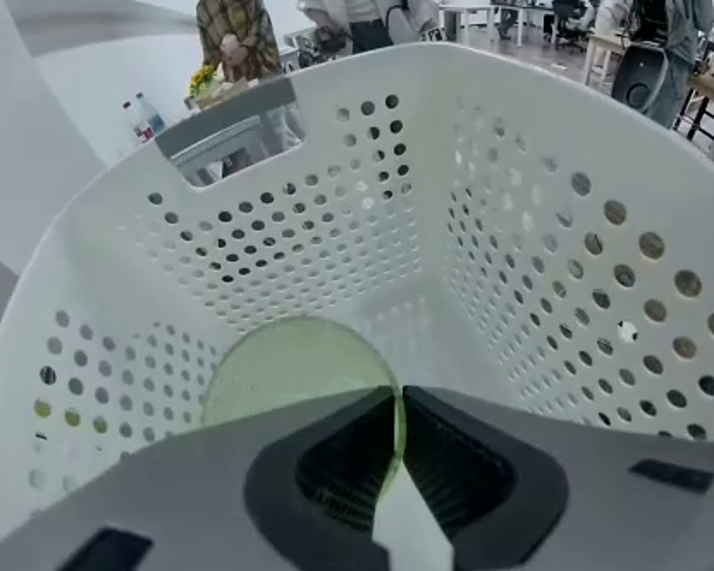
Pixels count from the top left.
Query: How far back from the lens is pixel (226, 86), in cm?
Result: 81.4 cm
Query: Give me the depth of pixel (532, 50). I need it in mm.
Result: 2718 mm
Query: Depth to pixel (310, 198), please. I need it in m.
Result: 0.173 m
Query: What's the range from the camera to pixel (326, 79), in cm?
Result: 11.7 cm
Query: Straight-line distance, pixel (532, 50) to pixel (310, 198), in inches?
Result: 214.8 in
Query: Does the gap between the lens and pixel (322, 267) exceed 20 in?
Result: no
